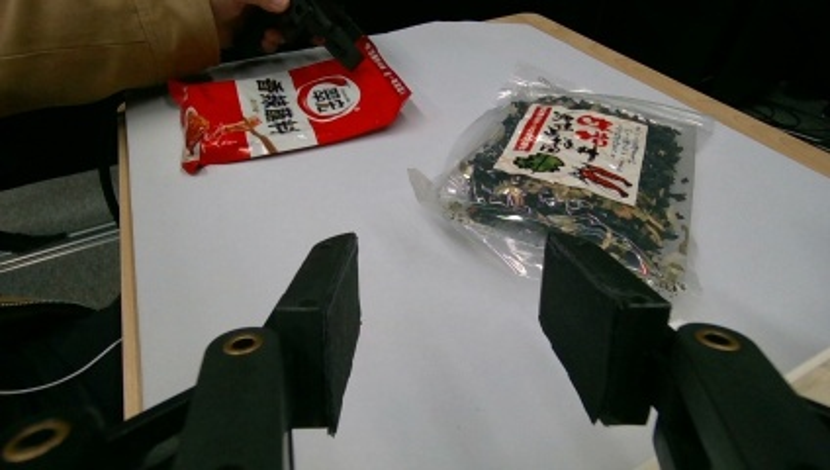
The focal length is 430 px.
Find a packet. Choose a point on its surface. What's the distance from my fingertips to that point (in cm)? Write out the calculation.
Where the fingertips would meet: pixel (448, 260), depth ≈ 11.2 cm
Packet: pixel (316, 104), depth ≈ 42.3 cm
Ahead = object depth - fingertip depth = 42.3 - 11.2 = 31.1 cm
Right of the fingertips ≈ -10.7 cm
Down from the fingertips ≈ -13.6 cm
Total distance = √(ahead² + right² + down²) = √(31.1² + (-10.7)² + (-13.6)²) = 35.6 cm
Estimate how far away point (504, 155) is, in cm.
32.9
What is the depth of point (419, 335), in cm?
24.6
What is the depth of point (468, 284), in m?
0.271
